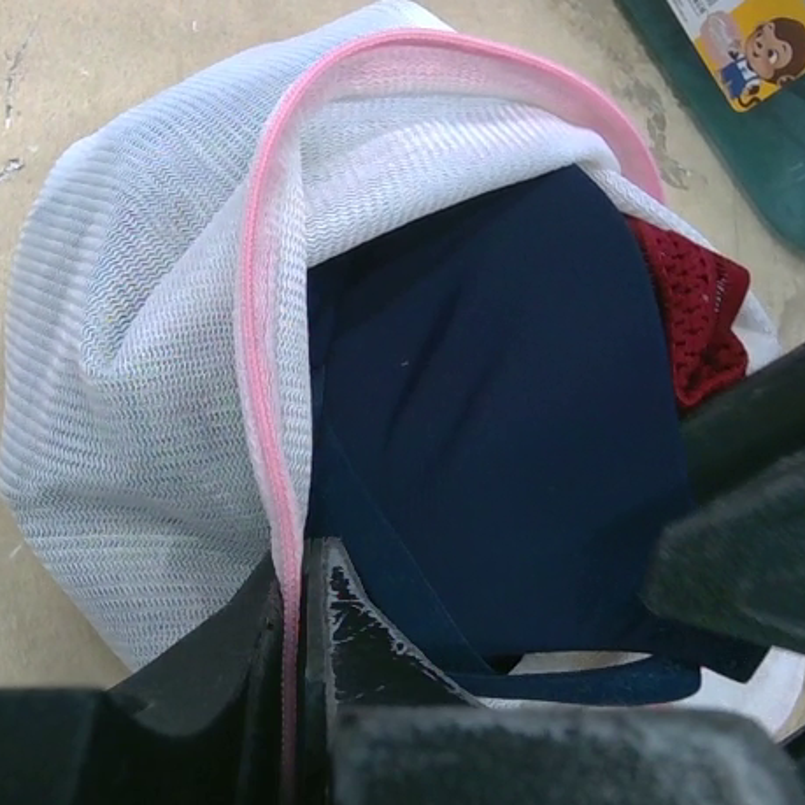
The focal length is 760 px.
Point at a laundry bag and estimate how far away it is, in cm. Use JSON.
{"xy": [381, 118], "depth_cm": 15.8}
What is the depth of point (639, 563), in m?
0.146
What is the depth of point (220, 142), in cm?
15.3
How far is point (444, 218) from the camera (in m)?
0.172
